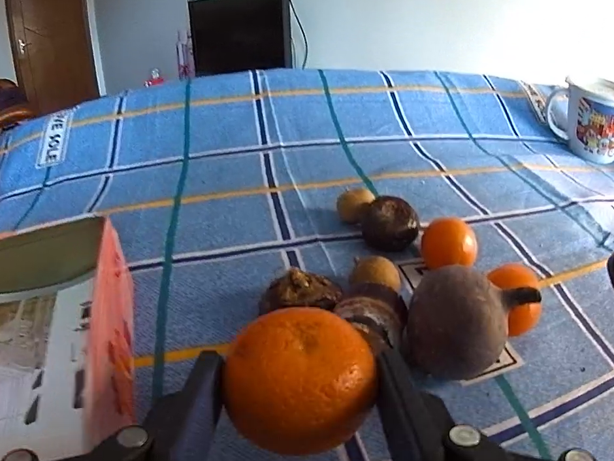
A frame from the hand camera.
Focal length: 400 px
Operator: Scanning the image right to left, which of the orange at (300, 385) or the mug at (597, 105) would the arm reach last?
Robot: The orange.
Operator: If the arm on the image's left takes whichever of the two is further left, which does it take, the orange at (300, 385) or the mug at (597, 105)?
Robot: The orange.
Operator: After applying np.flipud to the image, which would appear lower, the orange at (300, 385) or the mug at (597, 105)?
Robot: The mug.
